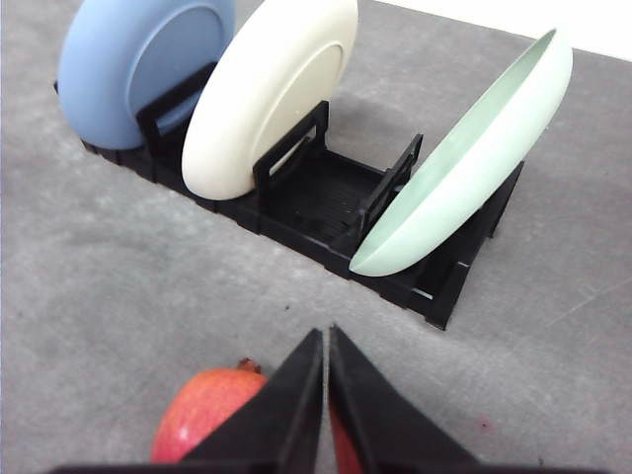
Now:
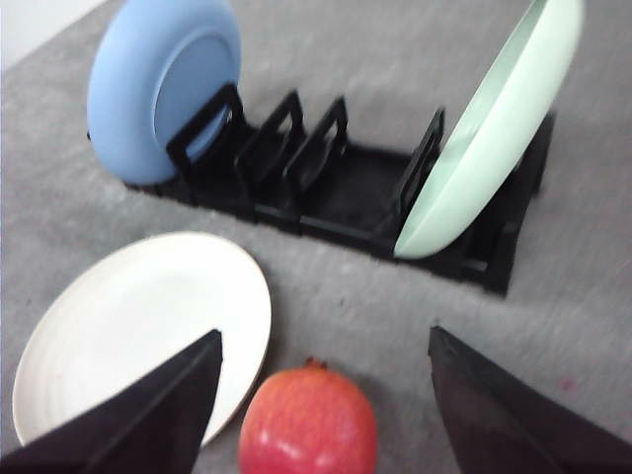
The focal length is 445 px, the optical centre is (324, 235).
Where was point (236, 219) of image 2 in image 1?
[195, 203]
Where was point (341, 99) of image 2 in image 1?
[324, 104]
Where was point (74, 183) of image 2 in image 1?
[29, 130]
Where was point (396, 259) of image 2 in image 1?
[349, 273]
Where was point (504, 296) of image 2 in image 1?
[443, 329]
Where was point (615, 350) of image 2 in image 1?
[536, 398]
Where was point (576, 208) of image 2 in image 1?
[524, 256]
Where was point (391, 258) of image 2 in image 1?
[345, 271]
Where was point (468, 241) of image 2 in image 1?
[421, 270]
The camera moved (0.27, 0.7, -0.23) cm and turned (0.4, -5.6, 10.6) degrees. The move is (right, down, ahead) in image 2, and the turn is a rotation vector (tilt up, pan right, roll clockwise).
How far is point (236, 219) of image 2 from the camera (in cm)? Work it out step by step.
In image 1: (195, 203)
Lens distortion: small
Without the rotation = (195, 203) rotated by (-0.4, 5.6, -10.6) degrees = (238, 227)
Shift in y = 227 - 219 = 8 px, too small to triangulate
Depth ≈ 43.2 cm
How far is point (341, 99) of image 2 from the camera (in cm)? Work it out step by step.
In image 1: (324, 104)
Lens distortion: small
Without the rotation = (324, 104) rotated by (-0.4, 5.6, -10.6) degrees = (343, 105)
Shift in y = 105 - 99 = 6 px, too small to triangulate
Depth ≈ 39.8 cm
